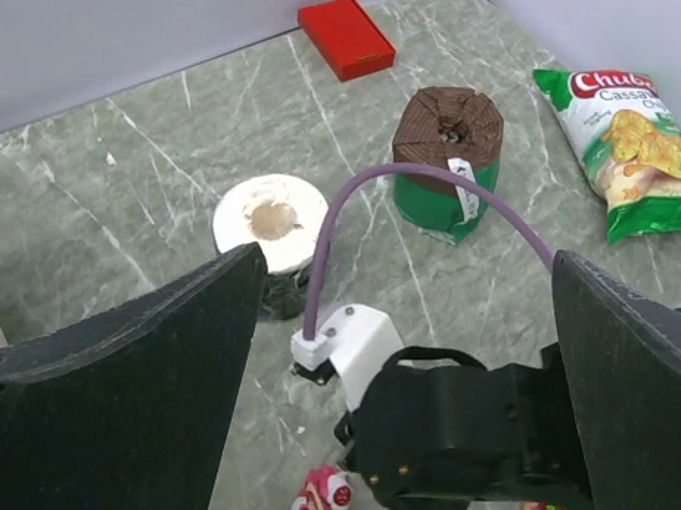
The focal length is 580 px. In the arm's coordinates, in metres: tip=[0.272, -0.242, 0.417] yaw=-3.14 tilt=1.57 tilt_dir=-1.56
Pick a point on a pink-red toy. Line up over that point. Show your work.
Pink-red toy: at (323, 498)
Where the gripper would land: (349, 447)
Offset right in the picture ≈ -0.005 m
Offset up in the picture ≈ 0.013 m (measured parallel to the ground, though from here the point appears below the landing spot)
Picture right, in the arm's axes = (cos(yaw), sin(yaw)) = (cos(-3.14), sin(-3.14)) = (-1.000, -0.002)
Picture up, in the arm's axes = (-sin(yaw), cos(yaw)) = (0.002, -1.000)
Move = offset right * picture right + offset up * picture up = -0.005 * (-1.000, -0.002) + 0.013 * (0.002, -1.000) = (0.005, -0.013) m
New position = tip + move = (0.272, -0.242) + (0.005, -0.013) = (0.277, -0.255) m
Distance to move = sqrt(0.005^2 + (-0.013)^2) = 0.014 m
Lined up before the move (within 0.02 m)? 0.014 < 0.02, so yes
